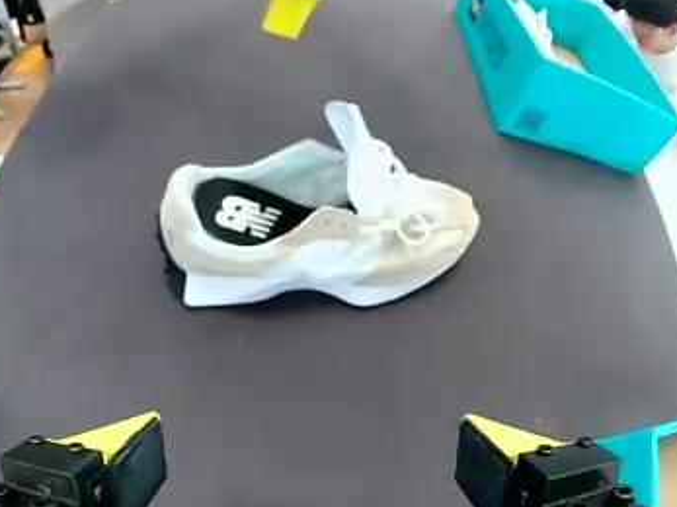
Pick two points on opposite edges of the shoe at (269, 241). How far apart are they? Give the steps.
Physical size: about 23.9 cm
Endpoints: (174, 284), (416, 177)
Apparent size = sqrt((416 - 174)^2 + (284 - 177)^2) = 265 px
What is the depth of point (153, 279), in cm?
36.1
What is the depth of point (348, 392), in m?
0.34
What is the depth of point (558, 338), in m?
0.38
